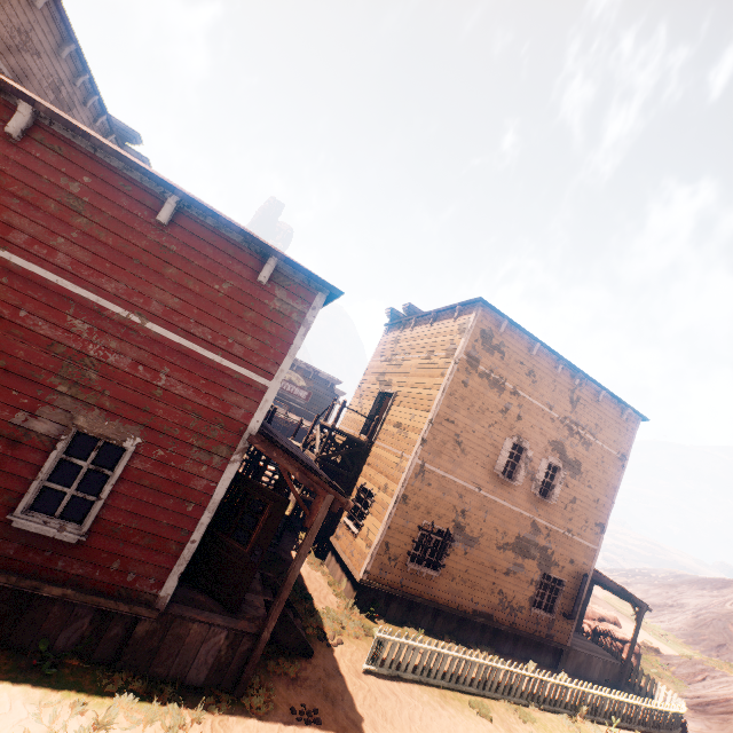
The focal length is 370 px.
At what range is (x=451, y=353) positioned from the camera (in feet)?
43.6

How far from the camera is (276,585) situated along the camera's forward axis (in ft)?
29.9

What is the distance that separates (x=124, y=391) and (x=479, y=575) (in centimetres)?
1293

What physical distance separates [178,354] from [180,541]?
308 centimetres

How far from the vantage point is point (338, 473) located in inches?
637

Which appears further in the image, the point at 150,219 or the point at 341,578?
the point at 341,578

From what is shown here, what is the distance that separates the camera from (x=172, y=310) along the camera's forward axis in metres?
6.05

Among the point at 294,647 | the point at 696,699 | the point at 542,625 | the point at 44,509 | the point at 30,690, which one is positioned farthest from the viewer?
the point at 696,699

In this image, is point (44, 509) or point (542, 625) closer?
point (44, 509)

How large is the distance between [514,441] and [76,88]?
60.7 feet

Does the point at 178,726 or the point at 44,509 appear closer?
the point at 178,726

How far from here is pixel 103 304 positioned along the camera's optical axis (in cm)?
568

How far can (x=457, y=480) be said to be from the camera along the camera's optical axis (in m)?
12.9

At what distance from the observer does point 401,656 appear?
10.1 meters

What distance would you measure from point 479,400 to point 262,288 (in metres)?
9.30

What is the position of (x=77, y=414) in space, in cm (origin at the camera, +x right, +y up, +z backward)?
(-436, -72, -553)

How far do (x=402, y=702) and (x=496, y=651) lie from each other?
7280mm

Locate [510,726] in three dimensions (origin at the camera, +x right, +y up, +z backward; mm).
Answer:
(3603, -9030, -9188)

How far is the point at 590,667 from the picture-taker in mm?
15211

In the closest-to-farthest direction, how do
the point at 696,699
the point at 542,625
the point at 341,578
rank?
the point at 341,578
the point at 542,625
the point at 696,699

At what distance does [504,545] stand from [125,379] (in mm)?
13508

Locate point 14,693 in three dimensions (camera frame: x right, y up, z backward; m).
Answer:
(-4.58, -4.25, -4.76)

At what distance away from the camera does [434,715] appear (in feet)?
27.3
